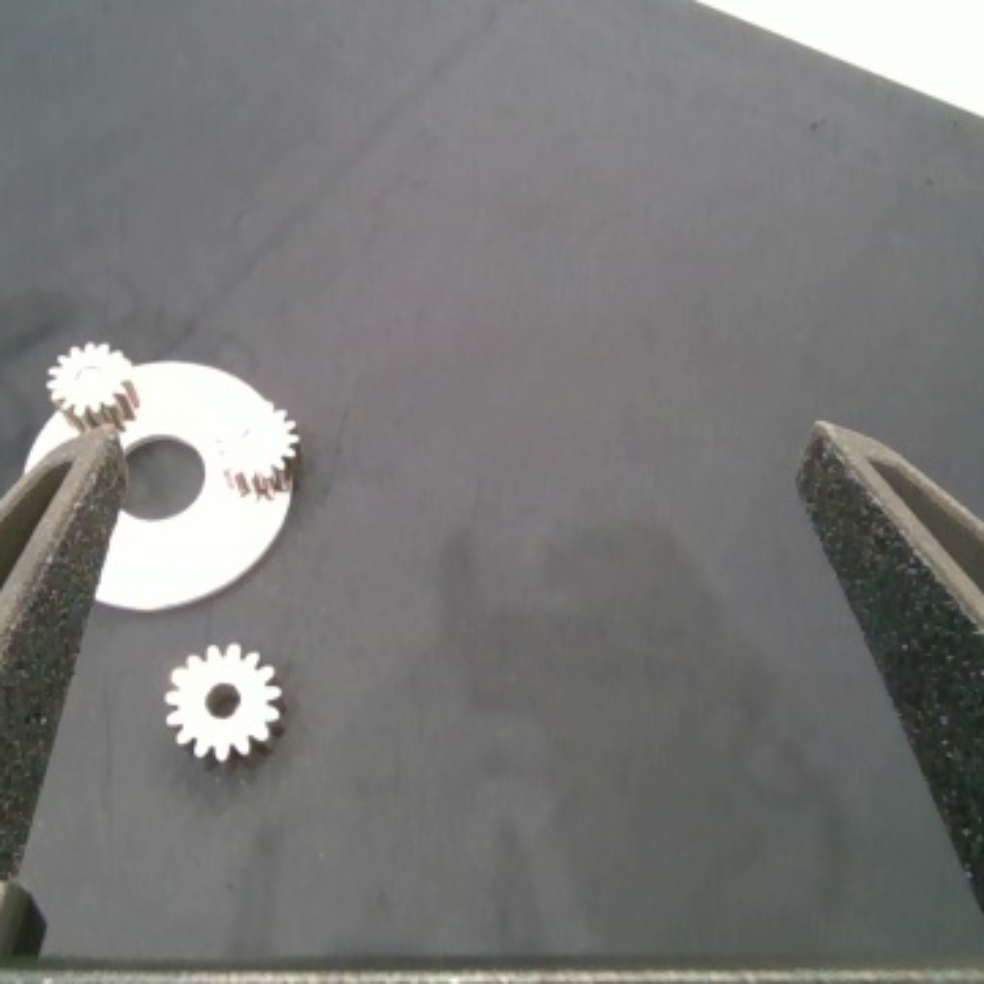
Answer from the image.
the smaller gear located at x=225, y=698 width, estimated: 1.9 inches
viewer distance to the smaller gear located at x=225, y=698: 16.6 inches
